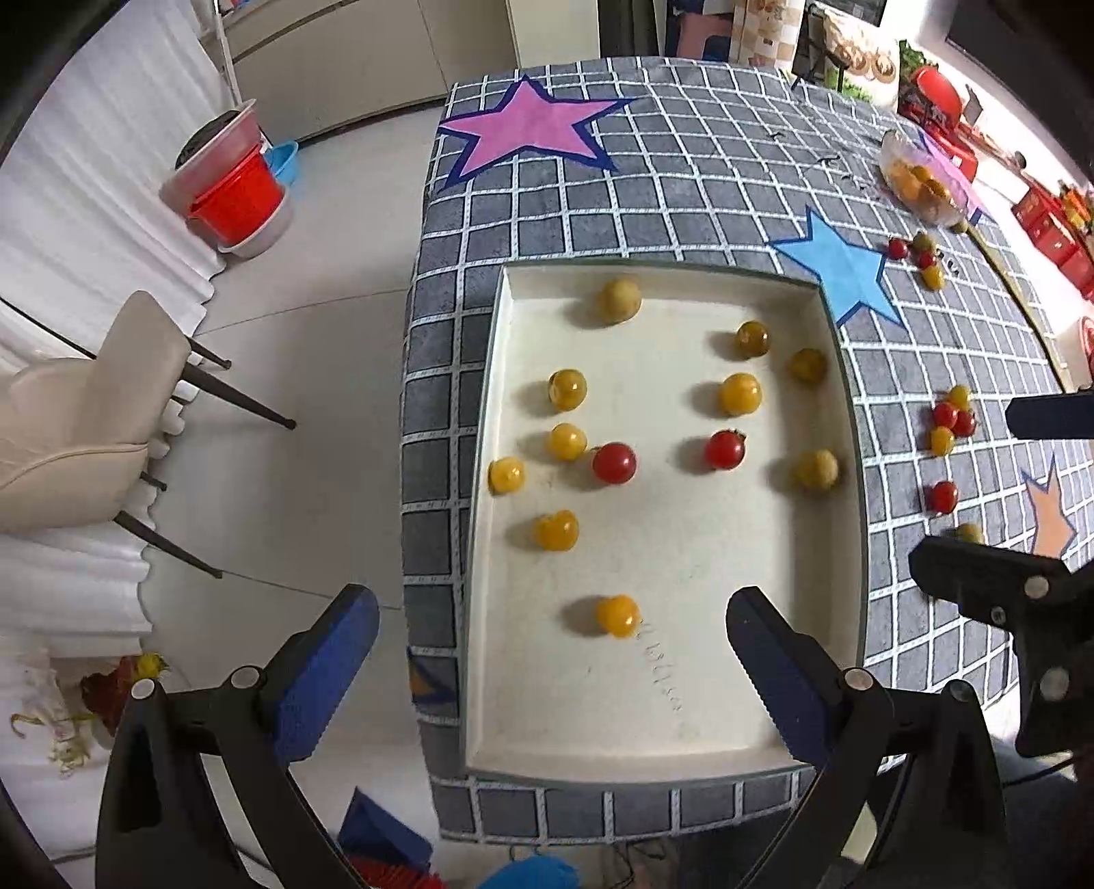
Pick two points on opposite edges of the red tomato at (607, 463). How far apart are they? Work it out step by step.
True size ≈ 2.3 cm
Opposite edges: (591, 463), (636, 463)
Size in the image = 636 - 591 = 45 px
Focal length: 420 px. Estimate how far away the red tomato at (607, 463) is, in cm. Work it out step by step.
Distance = focal length * true size / size in the image = 420 * 2.3 / 45 = 21.5 cm
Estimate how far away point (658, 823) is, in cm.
17.7
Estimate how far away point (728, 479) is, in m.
0.223
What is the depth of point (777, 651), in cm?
7.9
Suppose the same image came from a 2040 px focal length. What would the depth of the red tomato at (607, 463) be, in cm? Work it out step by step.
Distance = focal length * true size / size in the image = 2040 * 2.3 / 45 = 104.3 cm
